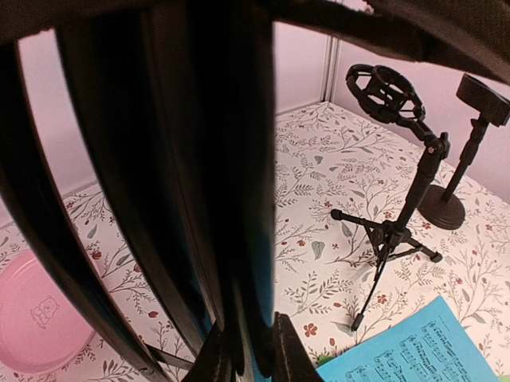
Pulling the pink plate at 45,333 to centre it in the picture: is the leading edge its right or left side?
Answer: right
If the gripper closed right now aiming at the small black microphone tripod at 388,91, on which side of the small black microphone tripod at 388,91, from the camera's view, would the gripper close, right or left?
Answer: left
